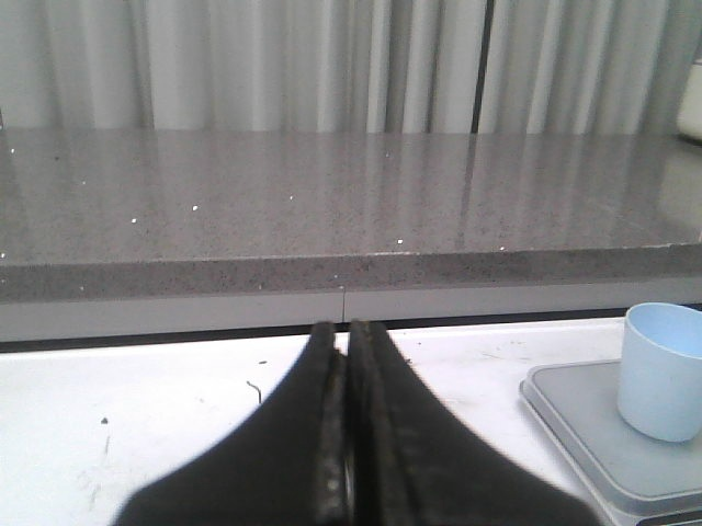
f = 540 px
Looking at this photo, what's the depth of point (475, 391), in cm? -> The camera is 50.4 cm from point (475, 391).
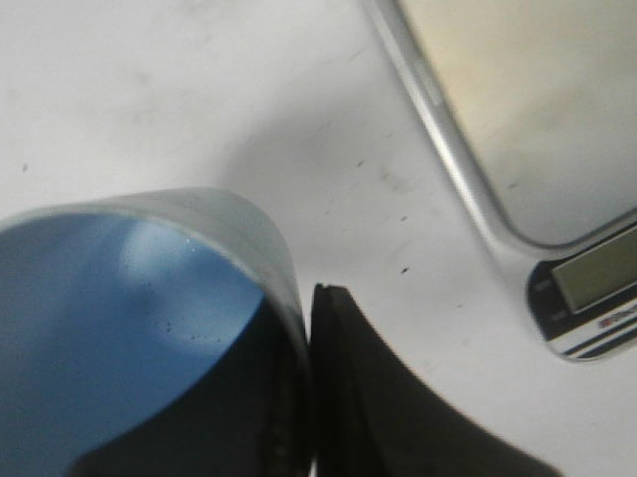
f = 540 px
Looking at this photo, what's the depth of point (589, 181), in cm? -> The camera is 19.3 cm from point (589, 181).
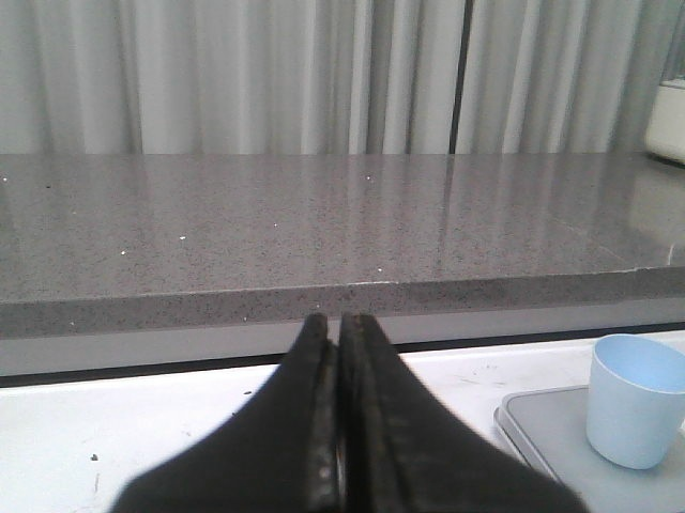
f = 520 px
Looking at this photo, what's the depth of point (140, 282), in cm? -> The camera is 55.5 cm from point (140, 282).
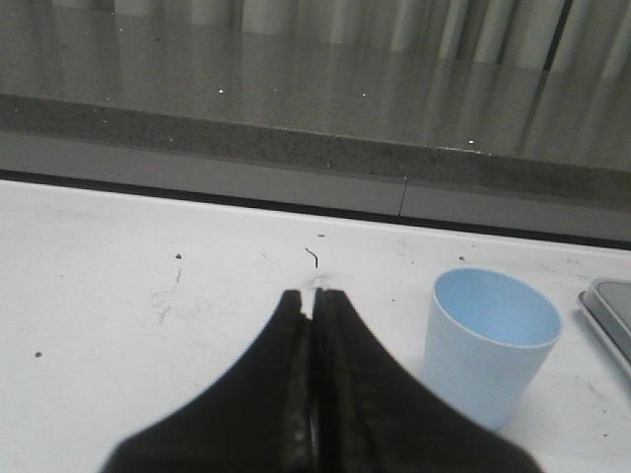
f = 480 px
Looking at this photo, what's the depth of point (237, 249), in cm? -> The camera is 46.3 cm from point (237, 249).
